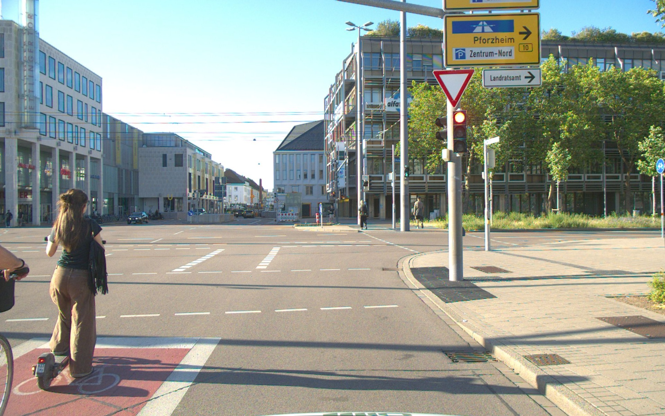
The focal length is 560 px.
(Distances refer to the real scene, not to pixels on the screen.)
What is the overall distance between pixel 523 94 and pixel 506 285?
52.0 meters

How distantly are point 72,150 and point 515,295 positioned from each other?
252 feet

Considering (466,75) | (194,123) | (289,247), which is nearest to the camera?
(466,75)

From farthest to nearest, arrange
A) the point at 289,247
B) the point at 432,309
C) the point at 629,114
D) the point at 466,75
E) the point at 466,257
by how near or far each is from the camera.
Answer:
the point at 629,114 > the point at 289,247 > the point at 466,257 > the point at 466,75 > the point at 432,309

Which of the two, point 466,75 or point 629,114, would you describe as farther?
point 629,114

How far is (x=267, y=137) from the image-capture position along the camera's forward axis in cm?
3700

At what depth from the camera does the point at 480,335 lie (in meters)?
6.54

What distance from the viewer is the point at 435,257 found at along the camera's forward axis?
16.0 meters

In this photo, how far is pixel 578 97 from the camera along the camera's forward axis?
57092mm

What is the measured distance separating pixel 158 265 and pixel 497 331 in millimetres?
9864

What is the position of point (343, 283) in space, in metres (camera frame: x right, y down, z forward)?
(0.10, 1.48, 11.11)

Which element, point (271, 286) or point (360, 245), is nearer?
point (271, 286)

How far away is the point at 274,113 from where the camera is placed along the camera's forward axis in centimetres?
3399

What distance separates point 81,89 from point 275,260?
7354 centimetres

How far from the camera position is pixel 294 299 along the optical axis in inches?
356

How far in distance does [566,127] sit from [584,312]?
50.9 metres

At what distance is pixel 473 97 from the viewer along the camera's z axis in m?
56.5

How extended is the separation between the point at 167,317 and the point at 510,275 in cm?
736

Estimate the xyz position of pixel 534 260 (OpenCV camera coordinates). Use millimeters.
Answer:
(5086, 1386, 14452)

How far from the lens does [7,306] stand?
3.35 metres

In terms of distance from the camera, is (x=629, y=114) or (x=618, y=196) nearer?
(x=629, y=114)

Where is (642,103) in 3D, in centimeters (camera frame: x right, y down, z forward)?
(3121, -988, 5730)

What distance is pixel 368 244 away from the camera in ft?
71.1
